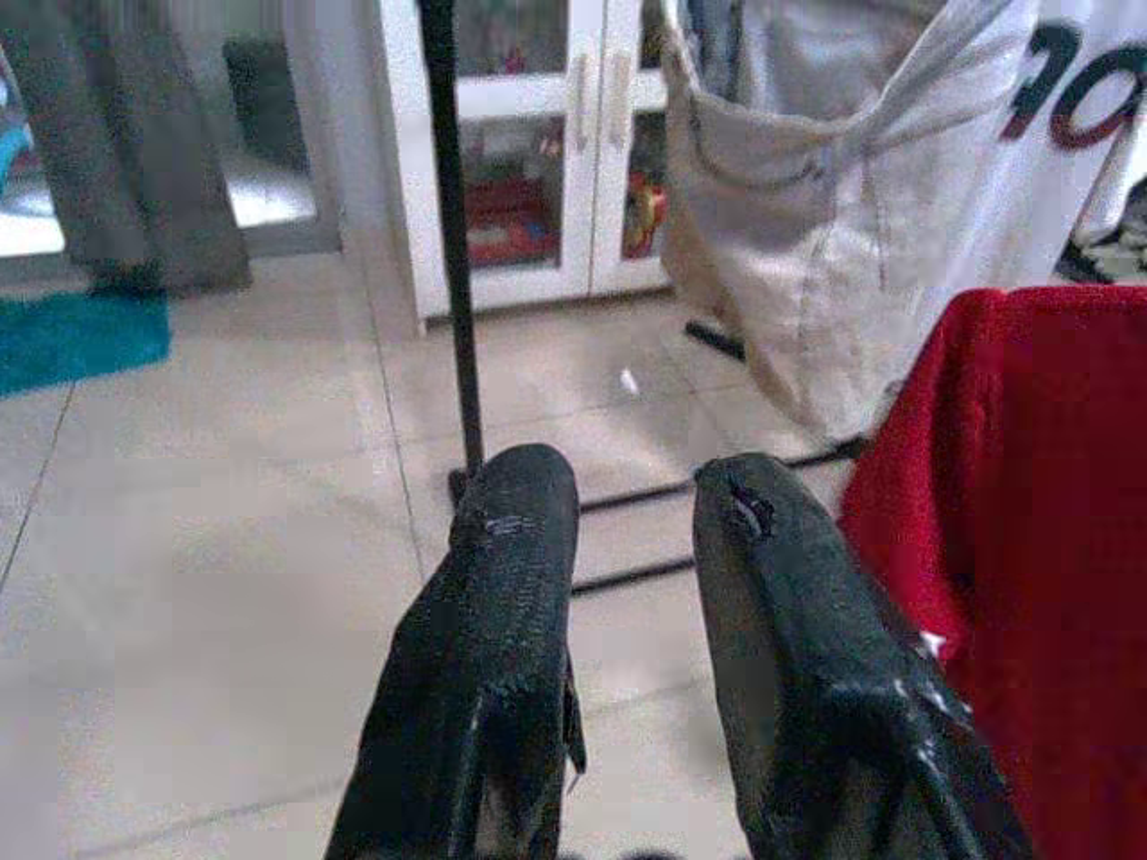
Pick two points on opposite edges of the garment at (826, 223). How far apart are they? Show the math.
Actual size ≈ 43.2 cm
Edge pixels: (669, 223), (1074, 223)
Apparent size = 1074 − 669 = 405 px
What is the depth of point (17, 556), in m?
1.043
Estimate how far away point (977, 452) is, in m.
0.374
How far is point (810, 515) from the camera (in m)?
0.077
